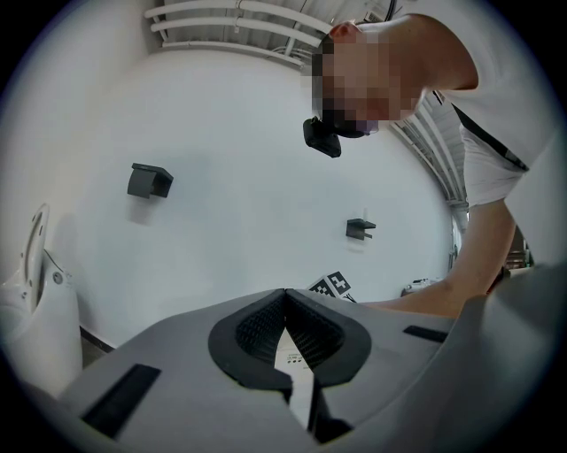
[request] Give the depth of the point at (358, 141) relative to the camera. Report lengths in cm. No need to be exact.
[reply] 98 cm
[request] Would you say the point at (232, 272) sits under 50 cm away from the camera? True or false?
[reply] false
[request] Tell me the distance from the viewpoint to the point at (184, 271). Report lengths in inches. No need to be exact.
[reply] 21 in
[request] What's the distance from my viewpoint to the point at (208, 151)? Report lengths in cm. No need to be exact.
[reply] 61 cm
